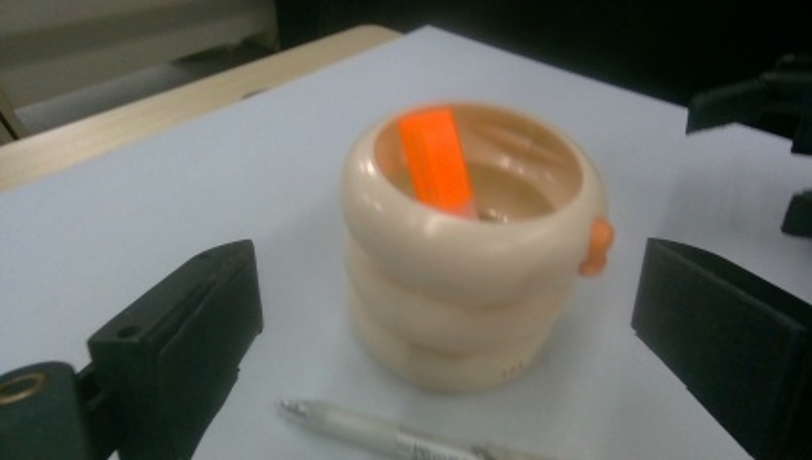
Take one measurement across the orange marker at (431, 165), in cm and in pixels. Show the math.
True span ≈ 2.3 cm
Edge pixels: (409, 171), (463, 158)
Span in pixels = sqrt((463 - 409)^2 + (171 - 158)^2) = 56 px
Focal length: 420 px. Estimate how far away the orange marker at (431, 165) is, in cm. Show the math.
Depth = focal length * true span / span in pixels = 420 * 2.3 / 56 = 17.2 cm
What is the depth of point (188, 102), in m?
0.401
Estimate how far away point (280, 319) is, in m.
0.212
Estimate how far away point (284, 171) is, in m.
0.299
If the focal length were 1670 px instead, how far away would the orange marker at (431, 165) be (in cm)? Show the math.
Depth = focal length * true span / span in pixels = 1670 * 2.3 / 56 = 68.6 cm
